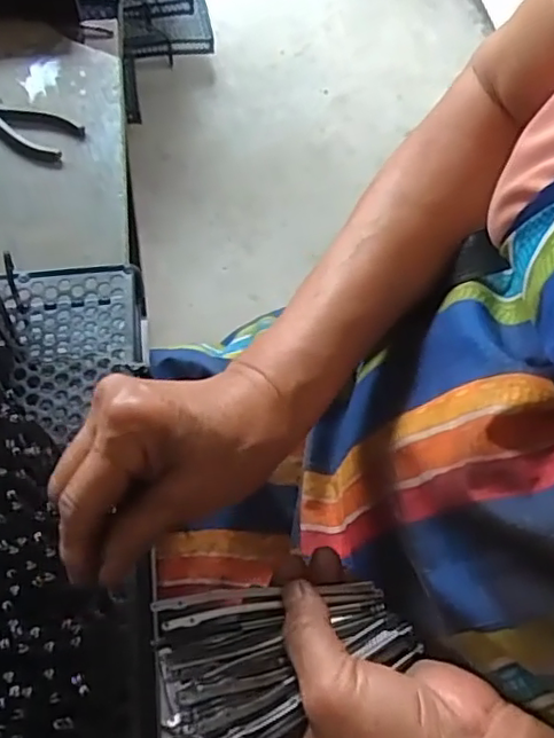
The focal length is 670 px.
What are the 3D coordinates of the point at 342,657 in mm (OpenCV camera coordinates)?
(26, 117, 281)

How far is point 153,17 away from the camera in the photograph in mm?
1354

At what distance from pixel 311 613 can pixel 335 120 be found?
1305mm

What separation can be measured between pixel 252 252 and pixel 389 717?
102.4 cm

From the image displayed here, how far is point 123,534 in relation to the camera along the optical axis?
29.0 cm

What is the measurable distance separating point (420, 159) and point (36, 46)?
523mm

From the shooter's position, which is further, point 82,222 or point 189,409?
point 82,222

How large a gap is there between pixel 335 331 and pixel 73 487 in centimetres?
14.1

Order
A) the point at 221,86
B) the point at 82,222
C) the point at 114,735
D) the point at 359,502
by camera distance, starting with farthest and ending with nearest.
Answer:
1. the point at 221,86
2. the point at 82,222
3. the point at 359,502
4. the point at 114,735

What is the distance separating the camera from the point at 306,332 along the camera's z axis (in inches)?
12.80

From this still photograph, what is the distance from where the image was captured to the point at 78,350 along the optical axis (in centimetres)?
42.0

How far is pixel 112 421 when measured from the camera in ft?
0.905

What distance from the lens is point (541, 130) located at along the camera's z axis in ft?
0.863

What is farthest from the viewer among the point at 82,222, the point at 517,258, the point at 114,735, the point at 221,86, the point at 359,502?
the point at 221,86

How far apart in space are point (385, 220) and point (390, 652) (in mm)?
205

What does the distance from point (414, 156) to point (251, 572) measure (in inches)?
11.64

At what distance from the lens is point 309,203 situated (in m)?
1.261

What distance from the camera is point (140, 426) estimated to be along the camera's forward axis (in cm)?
27.5

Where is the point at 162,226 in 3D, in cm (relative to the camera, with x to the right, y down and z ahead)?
(-21.4, -26.6, 123.1)

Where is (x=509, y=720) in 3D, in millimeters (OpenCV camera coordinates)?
(89, 136, 273)

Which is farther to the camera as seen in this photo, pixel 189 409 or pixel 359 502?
pixel 359 502

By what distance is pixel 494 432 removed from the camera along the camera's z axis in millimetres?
273

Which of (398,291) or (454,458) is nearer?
(454,458)
